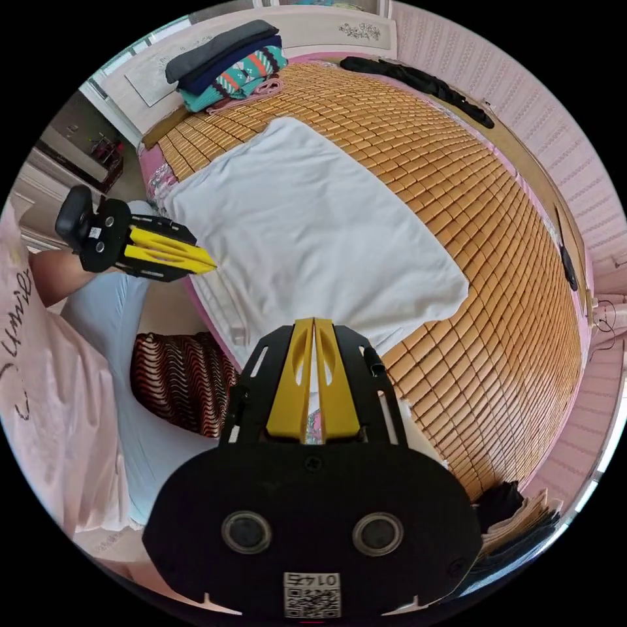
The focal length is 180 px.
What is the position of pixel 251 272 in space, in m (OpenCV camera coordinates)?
(-0.086, -0.066, 0.249)

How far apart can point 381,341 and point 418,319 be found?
0.06 meters

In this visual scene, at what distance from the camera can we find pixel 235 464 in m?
0.04

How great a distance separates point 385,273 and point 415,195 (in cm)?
19.1

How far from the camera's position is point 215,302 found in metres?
0.25

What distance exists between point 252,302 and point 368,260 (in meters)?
0.17

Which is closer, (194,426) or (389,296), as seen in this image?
(389,296)

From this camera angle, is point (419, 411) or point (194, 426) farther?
point (194, 426)

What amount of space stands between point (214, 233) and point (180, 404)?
387 millimetres

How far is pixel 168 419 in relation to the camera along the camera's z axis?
1.015ft

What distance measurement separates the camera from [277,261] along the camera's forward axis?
0.817ft

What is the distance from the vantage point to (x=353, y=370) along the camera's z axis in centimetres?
8.0

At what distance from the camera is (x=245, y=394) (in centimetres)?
7.0

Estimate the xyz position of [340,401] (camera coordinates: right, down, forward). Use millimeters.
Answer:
(11, 32, 68)

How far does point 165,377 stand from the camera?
33.6cm

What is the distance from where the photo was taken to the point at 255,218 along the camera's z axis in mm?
257

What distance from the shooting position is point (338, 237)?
0.25 metres

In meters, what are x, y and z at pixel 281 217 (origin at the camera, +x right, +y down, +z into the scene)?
(-0.046, -0.155, 0.255)

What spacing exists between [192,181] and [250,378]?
1.444 ft

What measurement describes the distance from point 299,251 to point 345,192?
129 millimetres
